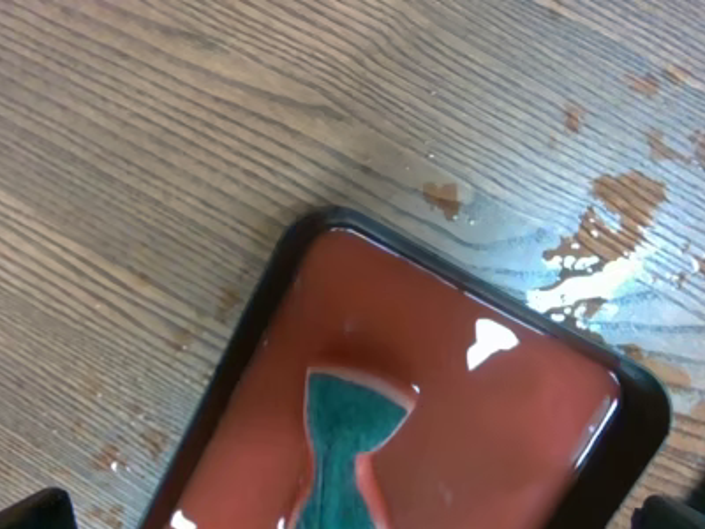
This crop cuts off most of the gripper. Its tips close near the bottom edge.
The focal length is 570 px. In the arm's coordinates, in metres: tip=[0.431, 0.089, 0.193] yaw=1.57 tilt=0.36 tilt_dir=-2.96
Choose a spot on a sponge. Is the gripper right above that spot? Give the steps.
Sponge: at (358, 406)
Spot straight below the gripper: (378, 345)
Offset right in the image ≈ -0.008 m
Offset up in the image ≈ -0.024 m
Image right, in the arm's axes = (cos(yaw), sin(yaw)) = (cos(1.57), sin(1.57)) = (0.001, 1.000)
Image up, in the arm's axes = (-sin(yaw), cos(yaw)) = (-1.000, 0.001)
Move = offset right × image right + offset up × image up = -0.008 × (0.001, 1.000) + (-0.024) × (-1.000, 0.001) = (0.024, -0.008) m
Target = tip + move = (0.431, 0.089) + (0.024, -0.008) = (0.455, 0.081) m
Distance to move = √(0.024² + (-0.008)²) = 0.025 m
Lined up (within 0.02 m)? 0.025 ≥ 0.02, so no
